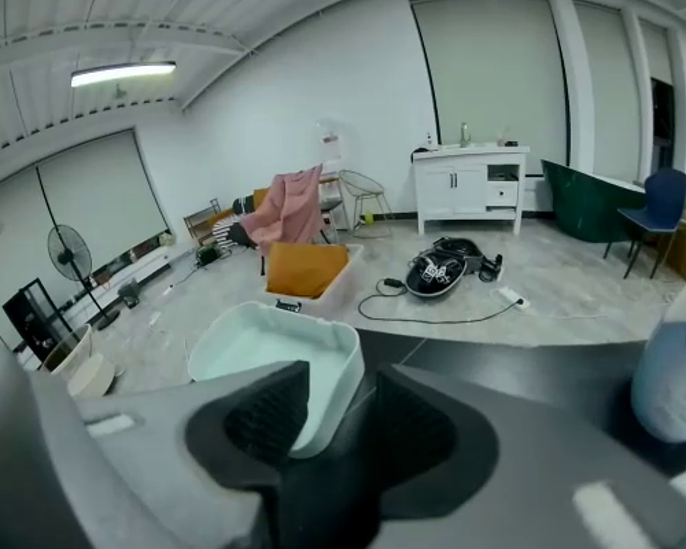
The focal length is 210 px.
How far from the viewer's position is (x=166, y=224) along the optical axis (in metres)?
2.972

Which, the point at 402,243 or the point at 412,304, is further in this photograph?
the point at 402,243

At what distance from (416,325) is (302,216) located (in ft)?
3.706

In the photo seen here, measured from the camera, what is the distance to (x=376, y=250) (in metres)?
1.902

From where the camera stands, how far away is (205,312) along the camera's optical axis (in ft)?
5.329

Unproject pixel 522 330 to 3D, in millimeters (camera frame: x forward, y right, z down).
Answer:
(873, 938, 306)

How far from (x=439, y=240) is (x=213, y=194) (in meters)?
4.029

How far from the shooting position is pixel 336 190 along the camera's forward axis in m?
2.229

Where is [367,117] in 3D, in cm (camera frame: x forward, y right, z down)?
(193.8, 26.8, -174.9)

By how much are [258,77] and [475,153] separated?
114.59 inches

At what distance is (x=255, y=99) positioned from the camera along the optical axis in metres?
2.220

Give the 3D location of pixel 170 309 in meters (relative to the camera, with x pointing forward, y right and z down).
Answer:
(1.771, -1.772, 0.384)

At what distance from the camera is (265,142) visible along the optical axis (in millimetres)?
2536

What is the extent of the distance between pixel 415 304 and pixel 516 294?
2.172ft

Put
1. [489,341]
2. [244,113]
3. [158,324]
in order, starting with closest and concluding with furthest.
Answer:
[489,341], [158,324], [244,113]

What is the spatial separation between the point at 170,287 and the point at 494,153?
149.82 inches

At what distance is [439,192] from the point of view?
170.1cm

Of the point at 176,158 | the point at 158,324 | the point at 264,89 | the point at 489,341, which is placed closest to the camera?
the point at 489,341

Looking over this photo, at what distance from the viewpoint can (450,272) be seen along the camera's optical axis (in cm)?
121.7

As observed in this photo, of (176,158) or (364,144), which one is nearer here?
(364,144)

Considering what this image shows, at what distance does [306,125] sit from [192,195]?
258.0 centimetres

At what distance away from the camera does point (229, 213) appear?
131.86 inches

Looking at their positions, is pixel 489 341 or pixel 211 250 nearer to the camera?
pixel 489 341
